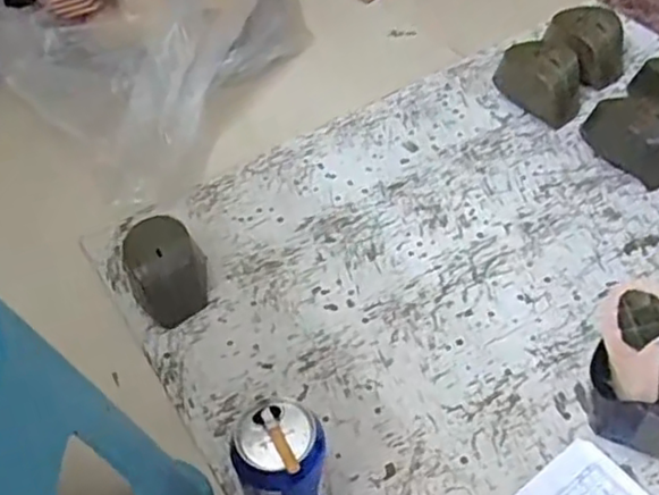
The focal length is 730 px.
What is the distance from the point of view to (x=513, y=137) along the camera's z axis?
83.5 centimetres

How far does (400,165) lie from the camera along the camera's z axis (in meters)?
0.819

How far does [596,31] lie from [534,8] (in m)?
0.178

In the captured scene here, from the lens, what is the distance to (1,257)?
76.2 cm

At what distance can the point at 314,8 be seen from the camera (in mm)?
1037

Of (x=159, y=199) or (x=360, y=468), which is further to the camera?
(x=159, y=199)

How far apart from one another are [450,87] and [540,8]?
0.721ft

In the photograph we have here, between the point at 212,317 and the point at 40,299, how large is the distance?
0.180 metres

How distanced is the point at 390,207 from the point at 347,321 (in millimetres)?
154

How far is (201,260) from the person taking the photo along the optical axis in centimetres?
71.1

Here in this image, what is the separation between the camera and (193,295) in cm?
68.3

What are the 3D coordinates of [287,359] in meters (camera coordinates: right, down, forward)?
(-0.038, 0.100, 0.658)

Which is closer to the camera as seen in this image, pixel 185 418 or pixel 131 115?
pixel 185 418

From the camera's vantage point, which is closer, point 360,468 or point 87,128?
point 360,468

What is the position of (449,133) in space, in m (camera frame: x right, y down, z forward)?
(0.139, -0.132, 0.848)

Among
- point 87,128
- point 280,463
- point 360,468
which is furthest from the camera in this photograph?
point 87,128

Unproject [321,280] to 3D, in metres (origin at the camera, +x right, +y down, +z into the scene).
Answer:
(-0.008, 0.033, 0.715)

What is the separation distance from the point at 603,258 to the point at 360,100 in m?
0.353

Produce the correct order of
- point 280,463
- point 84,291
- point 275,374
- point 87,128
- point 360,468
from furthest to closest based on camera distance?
point 87,128, point 84,291, point 275,374, point 360,468, point 280,463

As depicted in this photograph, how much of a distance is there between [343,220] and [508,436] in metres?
0.282

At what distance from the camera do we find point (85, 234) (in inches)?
30.22

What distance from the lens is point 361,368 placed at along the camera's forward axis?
0.648 metres

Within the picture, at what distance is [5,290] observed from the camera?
2.418ft
